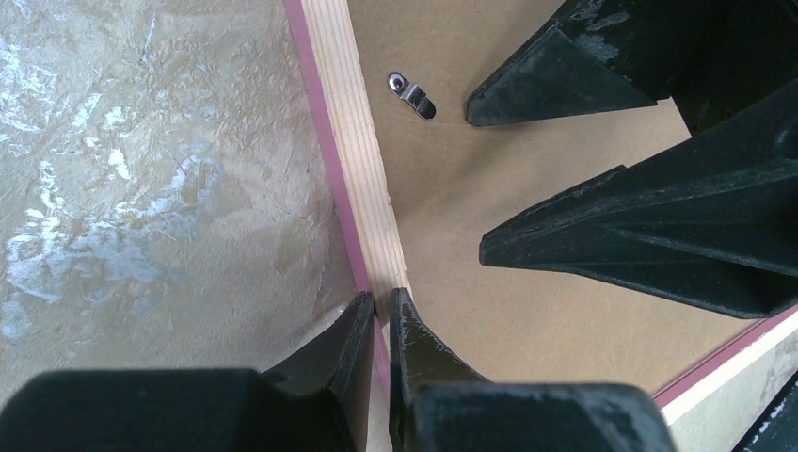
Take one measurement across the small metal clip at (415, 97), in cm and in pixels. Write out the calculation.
Actual span ≈ 2.3 cm
Opposite edges: (390, 74), (434, 114)
Span in pixels = √((434 - 390)² + (114 - 74)²) = 59 px
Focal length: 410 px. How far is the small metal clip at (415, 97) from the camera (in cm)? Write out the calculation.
Depth = focal length · actual span / span in pixels = 410 · 2.3 / 59 = 16.0 cm
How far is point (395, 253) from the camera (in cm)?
15.5
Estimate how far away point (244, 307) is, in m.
0.147
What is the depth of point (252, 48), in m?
0.138
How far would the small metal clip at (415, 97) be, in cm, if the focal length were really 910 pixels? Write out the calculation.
Depth = focal length · actual span / span in pixels = 910 · 2.3 / 59 = 35.5 cm
